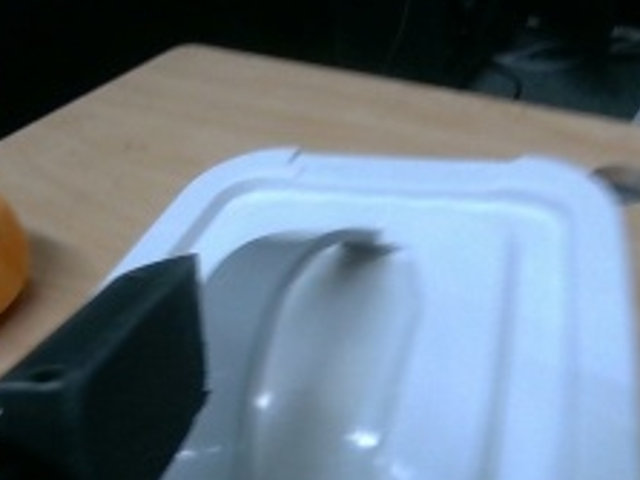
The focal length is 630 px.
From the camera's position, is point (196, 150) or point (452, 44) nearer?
point (196, 150)

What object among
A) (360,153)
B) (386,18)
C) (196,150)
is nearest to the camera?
(360,153)

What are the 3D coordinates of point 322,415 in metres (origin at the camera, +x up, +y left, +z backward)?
(-0.047, -0.001, -0.166)

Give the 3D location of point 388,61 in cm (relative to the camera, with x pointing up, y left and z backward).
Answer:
(45.7, -18.1, -161.1)

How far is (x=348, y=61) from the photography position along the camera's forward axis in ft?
5.375

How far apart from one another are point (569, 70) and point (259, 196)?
191.6 cm

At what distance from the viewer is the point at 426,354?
17.8 centimetres

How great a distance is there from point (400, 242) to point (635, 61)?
2.004 m

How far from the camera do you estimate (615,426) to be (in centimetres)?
14.2

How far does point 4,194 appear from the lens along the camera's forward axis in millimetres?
562

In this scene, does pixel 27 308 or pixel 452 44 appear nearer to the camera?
pixel 27 308

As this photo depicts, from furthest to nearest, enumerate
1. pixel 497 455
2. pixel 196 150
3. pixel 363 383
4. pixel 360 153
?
pixel 196 150
pixel 360 153
pixel 363 383
pixel 497 455

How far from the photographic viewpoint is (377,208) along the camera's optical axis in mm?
231

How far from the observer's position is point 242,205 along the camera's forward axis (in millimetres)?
250

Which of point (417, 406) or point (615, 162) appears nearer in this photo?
point (417, 406)

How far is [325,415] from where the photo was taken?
0.546 ft

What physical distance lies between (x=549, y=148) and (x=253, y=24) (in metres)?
1.051

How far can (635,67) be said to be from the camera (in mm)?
1858

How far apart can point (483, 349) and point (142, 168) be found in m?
0.440

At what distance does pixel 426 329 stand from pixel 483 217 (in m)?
0.054

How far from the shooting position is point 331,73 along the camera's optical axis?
65.2 centimetres

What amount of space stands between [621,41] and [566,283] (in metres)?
2.025

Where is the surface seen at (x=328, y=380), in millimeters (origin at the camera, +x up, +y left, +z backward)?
(-39, -3, -172)
